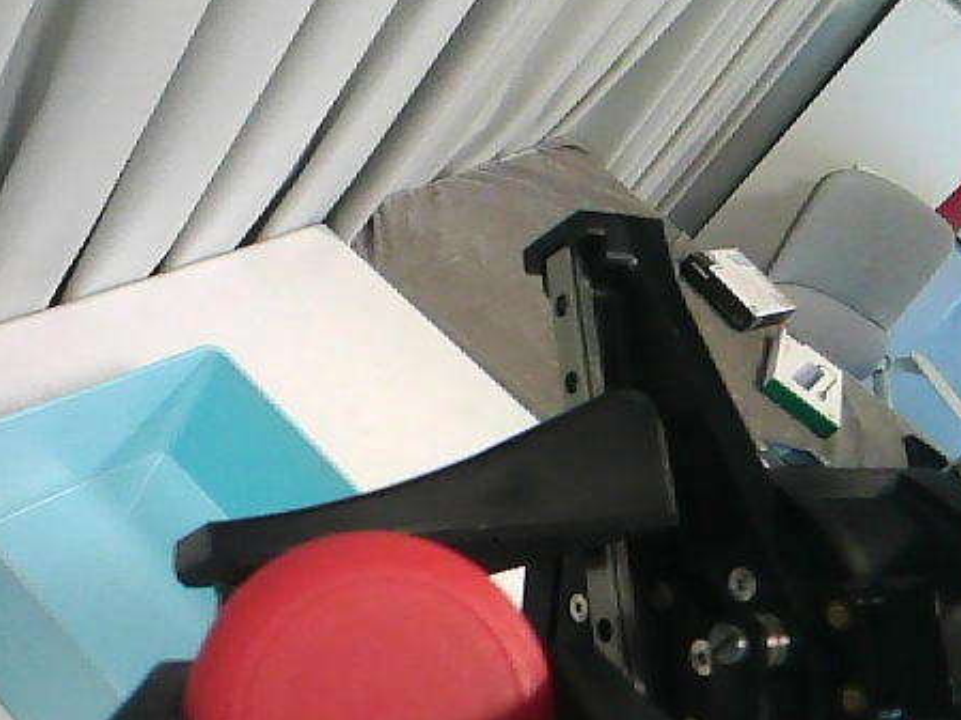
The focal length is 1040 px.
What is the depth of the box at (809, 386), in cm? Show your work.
Real span ≈ 12.4 cm
Opposite edges: (770, 355), (840, 411)
Span in the image = sqrt((840 - 770)^2 + (411 - 355)^2) = 90 px
Depth = focal length * real span / span in the image = 1040 * 12.4 / 90 = 143.3 cm
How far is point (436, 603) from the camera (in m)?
0.105
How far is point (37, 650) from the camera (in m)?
0.534
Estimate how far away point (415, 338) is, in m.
1.036
